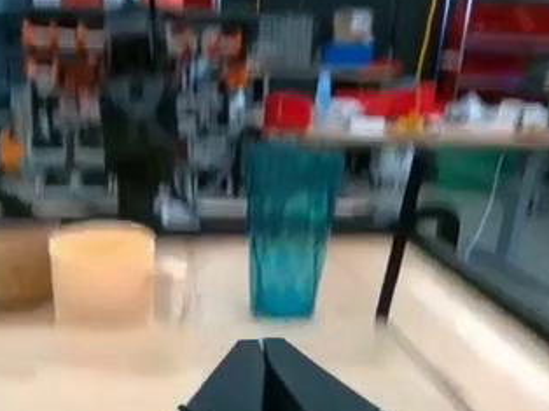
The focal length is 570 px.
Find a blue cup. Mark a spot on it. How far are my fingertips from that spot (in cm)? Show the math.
Where the fingertips would meet: at (259, 361), depth ≈ 10.9 cm
Blue cup: at (296, 174), depth ≈ 48.3 cm
Ahead = object depth − fingertip depth = 48.3 − 10.9 = 37.4 cm
Right of the fingertips ≈ 6.8 cm
Down from the fingertips ≈ -9.6 cm
Straight-line distance = √(ahead² + right² + down²) = √(37.4² + 6.8² + (-9.6)²) = 39.2 cm
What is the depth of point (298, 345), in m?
0.403
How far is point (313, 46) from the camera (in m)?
3.618
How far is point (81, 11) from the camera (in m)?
2.125
